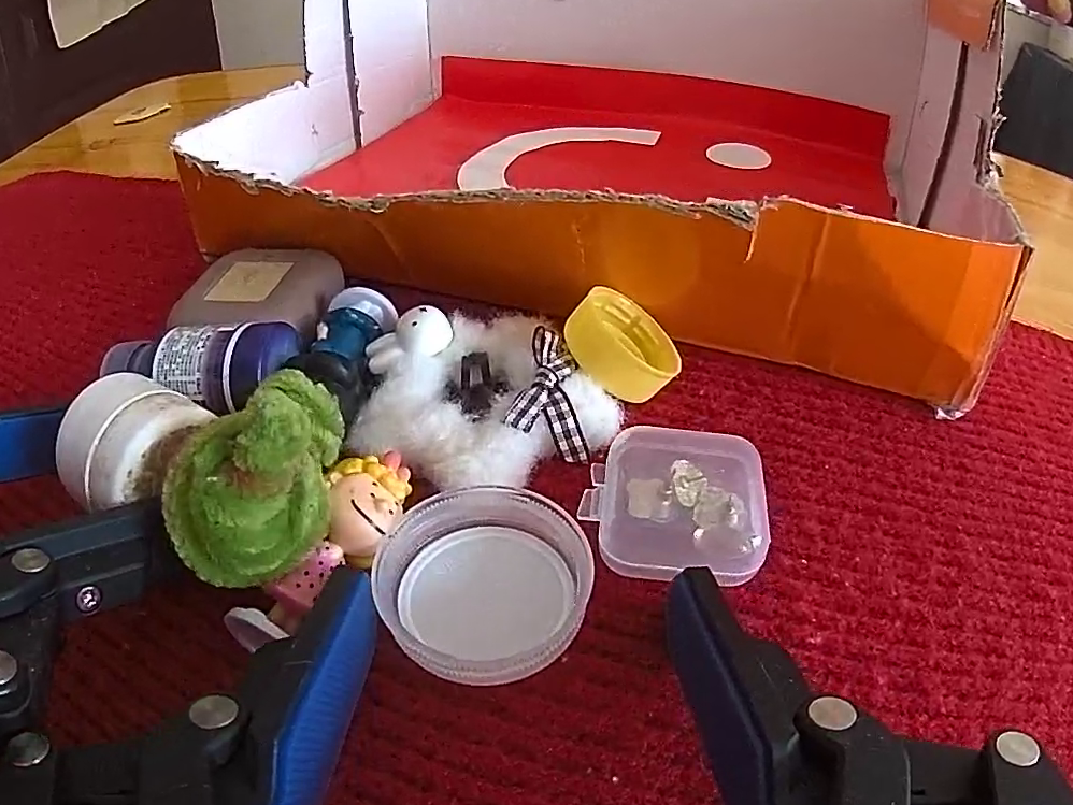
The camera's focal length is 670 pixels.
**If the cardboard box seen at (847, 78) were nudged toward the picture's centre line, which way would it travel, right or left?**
Left

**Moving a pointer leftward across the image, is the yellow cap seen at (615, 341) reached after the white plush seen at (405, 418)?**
No

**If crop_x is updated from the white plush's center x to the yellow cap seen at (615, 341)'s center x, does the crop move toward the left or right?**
Right

